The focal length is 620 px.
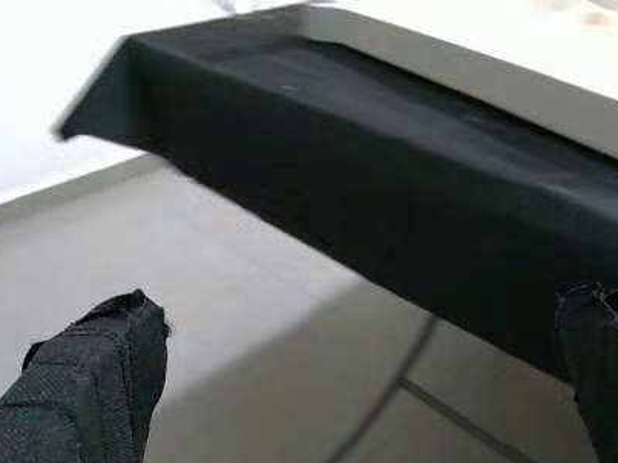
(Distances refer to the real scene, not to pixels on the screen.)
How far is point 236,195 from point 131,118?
0.144 m

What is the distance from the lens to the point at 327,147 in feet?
1.327

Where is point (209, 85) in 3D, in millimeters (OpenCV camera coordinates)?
(-76, -111, 477)

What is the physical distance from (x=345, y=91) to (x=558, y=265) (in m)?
0.210

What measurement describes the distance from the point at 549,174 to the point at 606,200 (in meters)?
0.035

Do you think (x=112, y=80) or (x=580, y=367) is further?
(x=112, y=80)

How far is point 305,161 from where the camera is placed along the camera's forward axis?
0.417 metres

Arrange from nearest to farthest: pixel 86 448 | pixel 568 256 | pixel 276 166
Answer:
1. pixel 86 448
2. pixel 568 256
3. pixel 276 166

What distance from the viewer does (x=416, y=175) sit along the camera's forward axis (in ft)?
1.191

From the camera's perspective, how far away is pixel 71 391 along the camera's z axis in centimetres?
7.2

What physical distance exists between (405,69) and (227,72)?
0.135 meters

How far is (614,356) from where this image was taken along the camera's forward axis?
85 mm

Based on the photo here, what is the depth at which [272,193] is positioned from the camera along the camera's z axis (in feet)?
1.458

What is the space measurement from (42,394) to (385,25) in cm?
45.6

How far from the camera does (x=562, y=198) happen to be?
32.1 cm

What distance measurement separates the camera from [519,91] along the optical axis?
0.389 metres

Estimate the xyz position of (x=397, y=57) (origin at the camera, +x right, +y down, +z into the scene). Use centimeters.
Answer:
(6.7, -13.2, 47.5)

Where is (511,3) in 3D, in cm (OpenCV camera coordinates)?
(19.6, -22.0, 60.8)

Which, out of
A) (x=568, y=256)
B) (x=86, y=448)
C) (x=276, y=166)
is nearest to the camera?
(x=86, y=448)

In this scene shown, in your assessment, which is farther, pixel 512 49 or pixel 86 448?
pixel 512 49

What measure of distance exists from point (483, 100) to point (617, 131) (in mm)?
96

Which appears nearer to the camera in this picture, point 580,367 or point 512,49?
point 580,367

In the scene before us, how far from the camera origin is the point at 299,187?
0.424m
